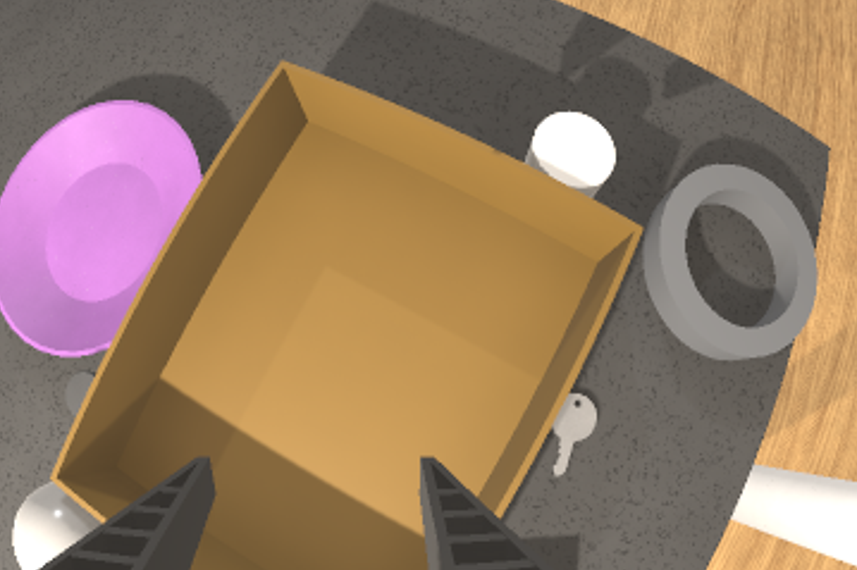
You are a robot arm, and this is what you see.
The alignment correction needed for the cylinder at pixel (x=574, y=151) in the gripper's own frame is 4.1 inches to the right and 3.0 inches up.
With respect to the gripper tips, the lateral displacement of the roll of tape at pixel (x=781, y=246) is 9.8 inches to the right.
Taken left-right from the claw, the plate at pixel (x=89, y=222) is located 6.3 inches to the left.
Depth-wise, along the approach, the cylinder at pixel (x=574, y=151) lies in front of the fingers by 5.2 inches.
